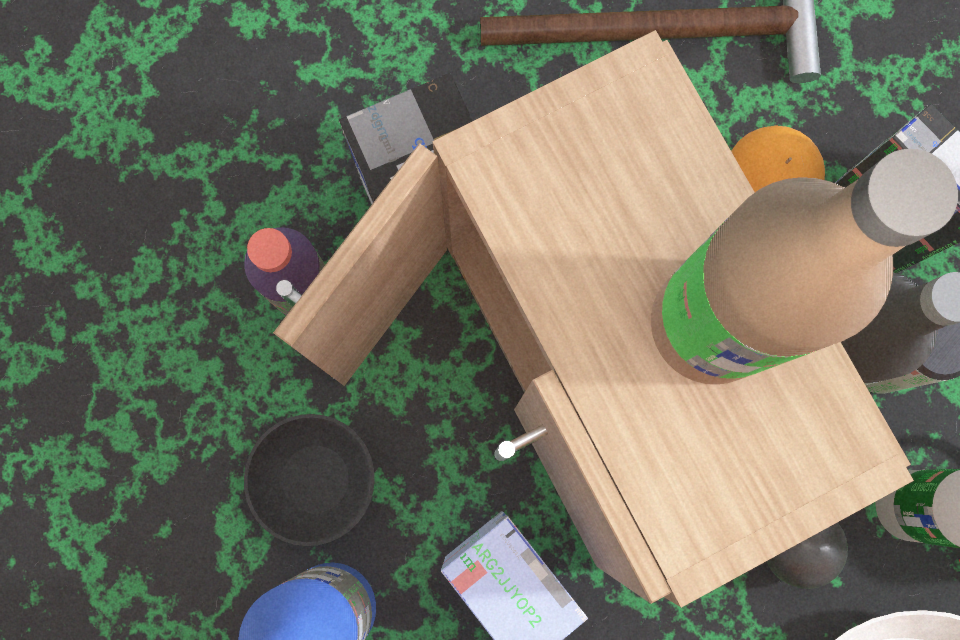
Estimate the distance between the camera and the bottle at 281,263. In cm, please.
77.6 centimeters
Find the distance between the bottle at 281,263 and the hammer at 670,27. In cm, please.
42.3 centimeters
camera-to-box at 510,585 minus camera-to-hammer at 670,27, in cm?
-19.7 centimeters
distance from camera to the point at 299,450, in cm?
92.0 centimeters
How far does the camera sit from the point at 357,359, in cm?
90.1 centimeters
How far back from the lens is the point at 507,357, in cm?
92.2 centimeters
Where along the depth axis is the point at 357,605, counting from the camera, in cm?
79.0 centimeters
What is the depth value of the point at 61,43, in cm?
97.6 centimeters
